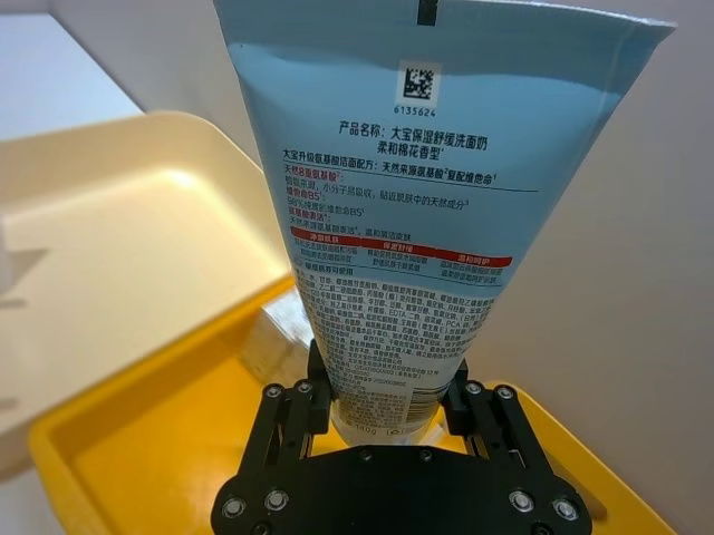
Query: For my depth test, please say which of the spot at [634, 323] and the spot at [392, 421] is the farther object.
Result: the spot at [634, 323]
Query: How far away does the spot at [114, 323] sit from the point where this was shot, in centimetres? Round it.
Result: ~39 cm
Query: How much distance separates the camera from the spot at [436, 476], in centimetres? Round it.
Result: ~12 cm
